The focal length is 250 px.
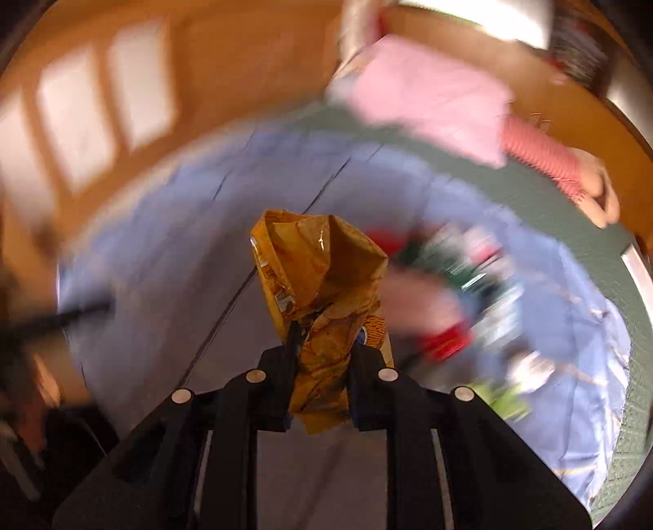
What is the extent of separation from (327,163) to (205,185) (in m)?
0.24

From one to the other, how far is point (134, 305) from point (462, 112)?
85.6 centimetres

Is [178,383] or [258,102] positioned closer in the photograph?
[178,383]

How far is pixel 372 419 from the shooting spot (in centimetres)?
6.6

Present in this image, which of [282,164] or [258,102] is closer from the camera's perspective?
[282,164]

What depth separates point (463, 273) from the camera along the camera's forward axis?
267 millimetres

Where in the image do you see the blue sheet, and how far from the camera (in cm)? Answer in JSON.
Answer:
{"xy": [172, 245], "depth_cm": 32.3}

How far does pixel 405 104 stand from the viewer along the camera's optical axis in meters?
0.56

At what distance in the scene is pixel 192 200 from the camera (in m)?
0.39

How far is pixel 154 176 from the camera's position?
0.40 m

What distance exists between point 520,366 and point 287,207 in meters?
0.39

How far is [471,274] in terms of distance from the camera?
26.4cm

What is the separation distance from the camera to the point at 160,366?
0.714ft

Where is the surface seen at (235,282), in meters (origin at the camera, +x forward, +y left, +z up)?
(0.292, 0.106, -0.021)

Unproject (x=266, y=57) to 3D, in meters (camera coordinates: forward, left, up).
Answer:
(0.471, 0.147, 0.536)

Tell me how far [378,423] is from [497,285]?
27.2 centimetres

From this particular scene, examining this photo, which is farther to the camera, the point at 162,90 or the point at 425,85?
the point at 425,85

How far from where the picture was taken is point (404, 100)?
0.56 metres

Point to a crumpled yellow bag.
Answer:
[323, 281]
